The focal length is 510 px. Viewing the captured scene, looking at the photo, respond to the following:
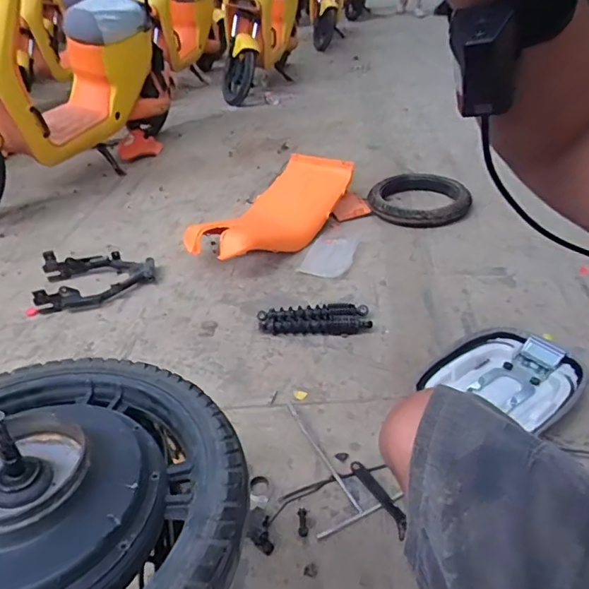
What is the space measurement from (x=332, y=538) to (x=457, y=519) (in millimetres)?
460

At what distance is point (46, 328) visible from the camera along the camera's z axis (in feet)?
4.61

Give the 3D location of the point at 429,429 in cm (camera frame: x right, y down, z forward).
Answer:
(12.9, 12.9, 48.5)

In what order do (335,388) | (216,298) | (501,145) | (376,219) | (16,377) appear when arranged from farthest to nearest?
1. (376,219)
2. (216,298)
3. (335,388)
4. (16,377)
5. (501,145)

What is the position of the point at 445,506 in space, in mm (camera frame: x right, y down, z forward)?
(137, 192, 460)

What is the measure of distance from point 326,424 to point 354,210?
98.0cm

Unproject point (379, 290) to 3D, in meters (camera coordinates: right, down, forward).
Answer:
(0.242, -0.011, 1.445)

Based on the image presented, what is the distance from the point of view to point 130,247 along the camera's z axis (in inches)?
69.74

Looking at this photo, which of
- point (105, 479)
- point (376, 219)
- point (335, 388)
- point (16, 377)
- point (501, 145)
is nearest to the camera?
point (501, 145)

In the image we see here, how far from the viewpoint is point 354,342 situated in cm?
126.7

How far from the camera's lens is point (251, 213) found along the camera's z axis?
1.65m

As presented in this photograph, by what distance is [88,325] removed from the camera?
1397 millimetres

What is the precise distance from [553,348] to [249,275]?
84.6 centimetres

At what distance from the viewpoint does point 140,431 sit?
519mm

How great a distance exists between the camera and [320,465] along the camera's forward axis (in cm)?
97.5

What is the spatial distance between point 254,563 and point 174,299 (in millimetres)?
815

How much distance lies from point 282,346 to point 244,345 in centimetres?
9.8

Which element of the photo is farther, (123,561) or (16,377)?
(16,377)

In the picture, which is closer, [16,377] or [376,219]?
[16,377]

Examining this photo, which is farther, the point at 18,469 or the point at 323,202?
the point at 323,202

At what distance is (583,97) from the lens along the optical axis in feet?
1.19

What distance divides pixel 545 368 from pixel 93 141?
2.06 m

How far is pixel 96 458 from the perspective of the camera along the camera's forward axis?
1.494ft
